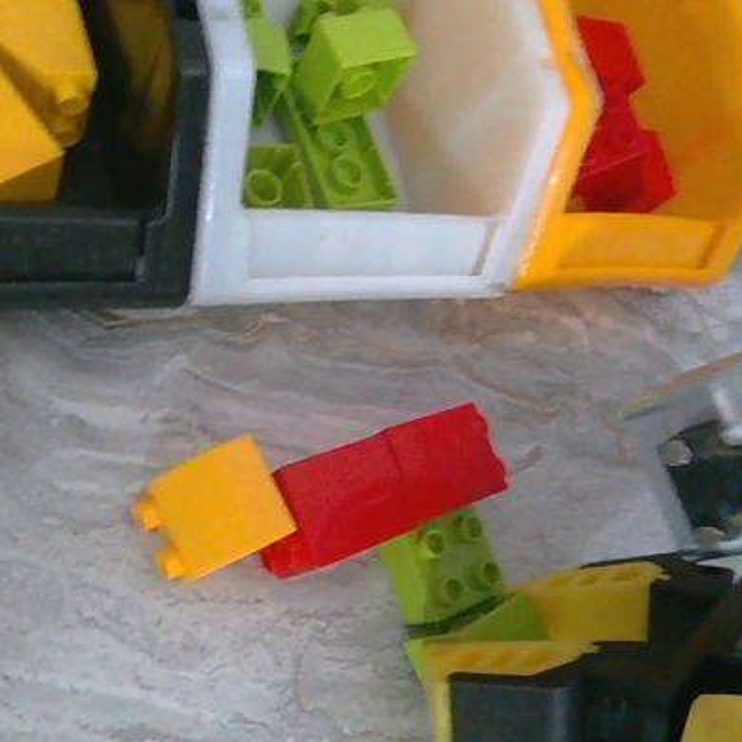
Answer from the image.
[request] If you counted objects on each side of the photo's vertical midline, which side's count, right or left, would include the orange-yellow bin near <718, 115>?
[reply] right
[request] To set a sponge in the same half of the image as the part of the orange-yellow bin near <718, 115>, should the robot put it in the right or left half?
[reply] right
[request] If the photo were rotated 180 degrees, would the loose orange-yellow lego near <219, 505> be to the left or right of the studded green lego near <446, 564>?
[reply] right
